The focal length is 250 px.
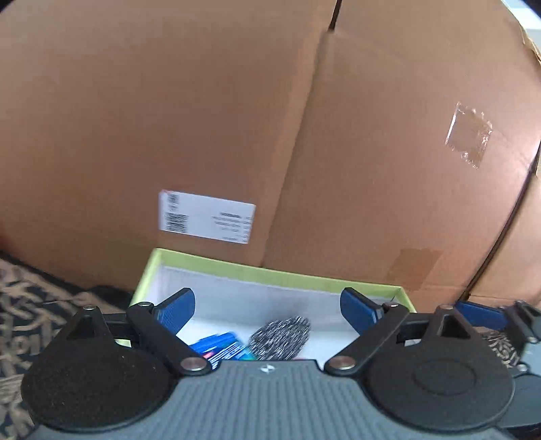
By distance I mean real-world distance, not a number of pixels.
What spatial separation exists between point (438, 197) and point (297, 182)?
0.466 ft

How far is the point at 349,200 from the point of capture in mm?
204

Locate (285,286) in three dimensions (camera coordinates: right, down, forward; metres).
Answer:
(0.018, 0.055, 0.239)

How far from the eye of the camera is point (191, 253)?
234 millimetres

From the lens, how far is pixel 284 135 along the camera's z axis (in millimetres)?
176

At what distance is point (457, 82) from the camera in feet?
0.46

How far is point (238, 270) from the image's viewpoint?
22.9 centimetres

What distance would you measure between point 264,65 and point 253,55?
1.1 cm

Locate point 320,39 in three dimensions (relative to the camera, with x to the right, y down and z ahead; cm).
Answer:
(3.7, -13.2, 13.5)

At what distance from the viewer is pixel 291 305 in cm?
25.4

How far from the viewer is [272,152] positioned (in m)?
0.18

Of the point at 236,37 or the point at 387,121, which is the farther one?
the point at 387,121

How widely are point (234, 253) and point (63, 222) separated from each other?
0.20 meters

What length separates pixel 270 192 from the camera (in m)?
0.20

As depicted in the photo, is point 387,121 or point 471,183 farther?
point 471,183

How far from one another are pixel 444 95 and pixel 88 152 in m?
0.31

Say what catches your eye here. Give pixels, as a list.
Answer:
- blue packet (220, 345)
- steel-wool scrubber (281, 337)
- dark patterned cloth (30, 322)

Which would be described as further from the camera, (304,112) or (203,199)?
(203,199)
